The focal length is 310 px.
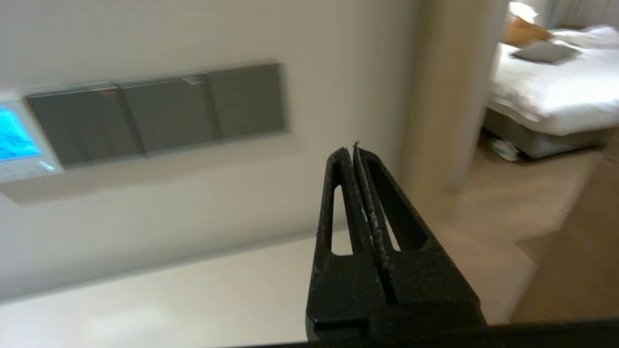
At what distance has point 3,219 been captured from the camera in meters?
0.415

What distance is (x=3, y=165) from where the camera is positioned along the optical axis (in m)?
0.363
